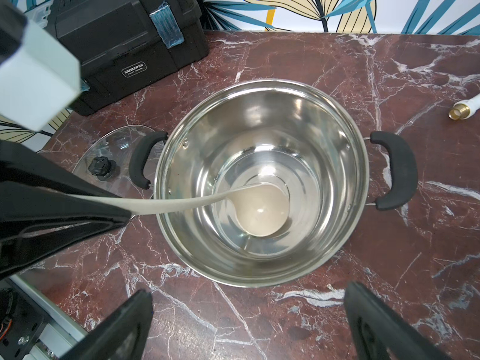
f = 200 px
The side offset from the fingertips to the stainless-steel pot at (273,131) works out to 4 cm right.
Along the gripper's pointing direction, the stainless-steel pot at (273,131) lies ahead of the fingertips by 27 cm.
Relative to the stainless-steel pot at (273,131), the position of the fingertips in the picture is lower.
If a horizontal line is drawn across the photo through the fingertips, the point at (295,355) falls below it.
